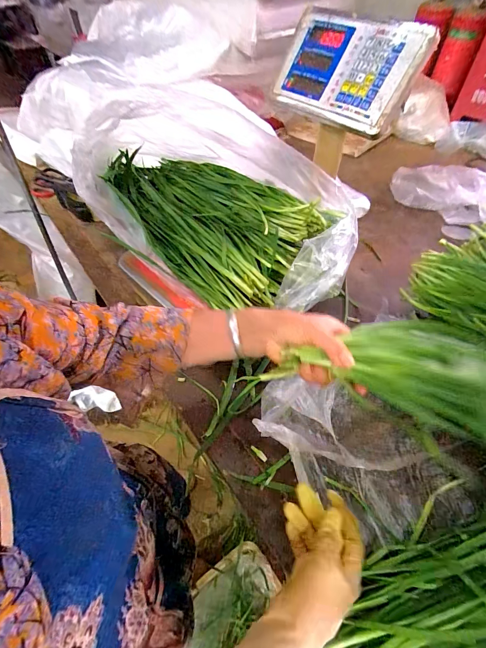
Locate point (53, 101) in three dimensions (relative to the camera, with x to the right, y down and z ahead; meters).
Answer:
(-0.528, -0.620, 0.858)

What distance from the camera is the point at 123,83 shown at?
0.79 meters

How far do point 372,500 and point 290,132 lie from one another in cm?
68.3

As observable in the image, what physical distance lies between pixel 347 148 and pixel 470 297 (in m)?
0.82

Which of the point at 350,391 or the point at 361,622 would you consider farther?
the point at 350,391

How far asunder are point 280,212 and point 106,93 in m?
0.59

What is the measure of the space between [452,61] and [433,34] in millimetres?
888

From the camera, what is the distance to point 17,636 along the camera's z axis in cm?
16.8

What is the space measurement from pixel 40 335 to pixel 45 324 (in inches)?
0.42

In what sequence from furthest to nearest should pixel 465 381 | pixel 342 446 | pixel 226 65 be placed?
pixel 226 65
pixel 342 446
pixel 465 381

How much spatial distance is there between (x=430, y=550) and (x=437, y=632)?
70 millimetres

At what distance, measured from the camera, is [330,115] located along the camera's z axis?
50.5 centimetres

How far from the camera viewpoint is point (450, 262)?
1.625ft

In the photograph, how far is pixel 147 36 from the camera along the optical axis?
96.5 centimetres

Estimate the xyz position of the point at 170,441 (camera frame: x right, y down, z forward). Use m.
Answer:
(-0.294, 0.480, 1.251)

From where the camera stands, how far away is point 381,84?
0.46 metres

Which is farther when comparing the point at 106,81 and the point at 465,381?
the point at 106,81

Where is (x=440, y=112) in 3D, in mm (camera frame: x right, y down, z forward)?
(692, -742, 1078)

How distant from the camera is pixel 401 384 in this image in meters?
0.30

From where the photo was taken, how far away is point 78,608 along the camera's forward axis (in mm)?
210

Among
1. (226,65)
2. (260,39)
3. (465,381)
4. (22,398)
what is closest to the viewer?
(22,398)

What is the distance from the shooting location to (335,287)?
50.1cm

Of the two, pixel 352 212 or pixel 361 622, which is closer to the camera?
pixel 361 622
